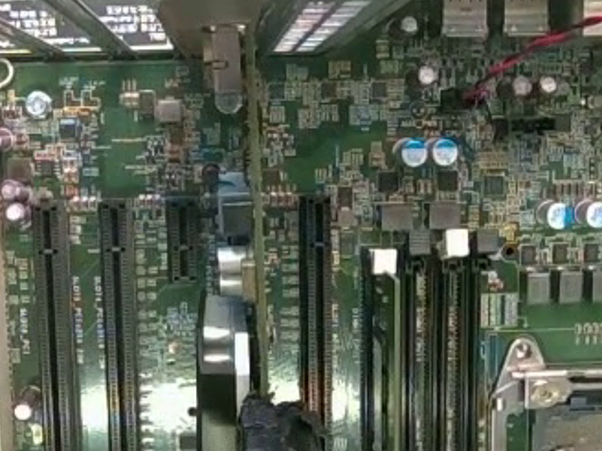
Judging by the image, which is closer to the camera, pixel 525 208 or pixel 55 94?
pixel 55 94

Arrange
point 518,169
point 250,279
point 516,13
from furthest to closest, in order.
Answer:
point 518,169, point 516,13, point 250,279

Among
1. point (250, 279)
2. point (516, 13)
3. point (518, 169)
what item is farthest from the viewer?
point (518, 169)

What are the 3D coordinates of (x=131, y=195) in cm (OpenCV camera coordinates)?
(-5.3, -0.9, 22.2)

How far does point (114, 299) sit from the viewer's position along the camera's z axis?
0.736 ft

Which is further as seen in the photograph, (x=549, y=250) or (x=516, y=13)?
(x=549, y=250)

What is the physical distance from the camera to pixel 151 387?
22.9 cm

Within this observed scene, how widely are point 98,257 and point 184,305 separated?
0.031 m

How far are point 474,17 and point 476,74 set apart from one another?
0.021 metres

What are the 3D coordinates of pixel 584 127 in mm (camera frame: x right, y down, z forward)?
(89, -31, 235)

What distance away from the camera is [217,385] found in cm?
15.8

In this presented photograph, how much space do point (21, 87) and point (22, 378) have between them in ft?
0.300

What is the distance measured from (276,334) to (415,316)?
1.76 inches

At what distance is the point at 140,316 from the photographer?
0.226 m

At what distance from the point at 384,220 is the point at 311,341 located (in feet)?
0.146

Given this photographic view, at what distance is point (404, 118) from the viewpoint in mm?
228

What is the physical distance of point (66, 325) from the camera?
224 mm

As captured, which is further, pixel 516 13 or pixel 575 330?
pixel 575 330

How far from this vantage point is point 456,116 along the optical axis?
0.754 ft

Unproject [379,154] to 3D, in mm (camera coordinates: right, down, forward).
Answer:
(24, -22, 229)

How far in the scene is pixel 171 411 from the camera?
231 millimetres

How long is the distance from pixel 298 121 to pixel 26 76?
85mm

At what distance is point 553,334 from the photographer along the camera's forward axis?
242 millimetres
